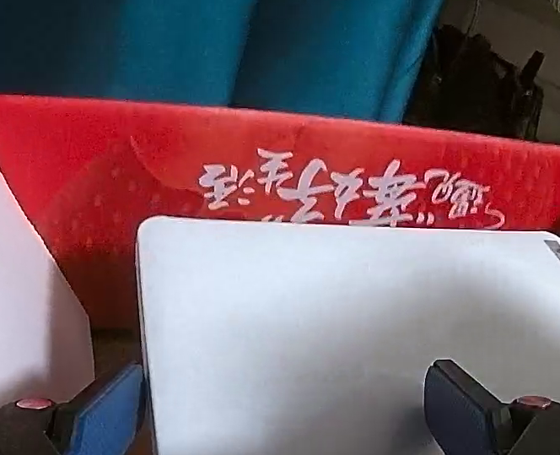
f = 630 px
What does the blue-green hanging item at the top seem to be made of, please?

Fabric

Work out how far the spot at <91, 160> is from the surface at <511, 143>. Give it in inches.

My estimate is 7.1 inches.

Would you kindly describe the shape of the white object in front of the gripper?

It is a flat rectangular shape with rounded corners.

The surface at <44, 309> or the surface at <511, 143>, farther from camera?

The surface at <511, 143>, I'd say.

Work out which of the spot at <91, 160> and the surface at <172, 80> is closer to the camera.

The spot at <91, 160>, I think.

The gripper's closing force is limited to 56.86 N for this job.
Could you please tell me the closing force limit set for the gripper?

The closing force limit is 56.86 N.

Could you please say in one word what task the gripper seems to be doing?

Grasping

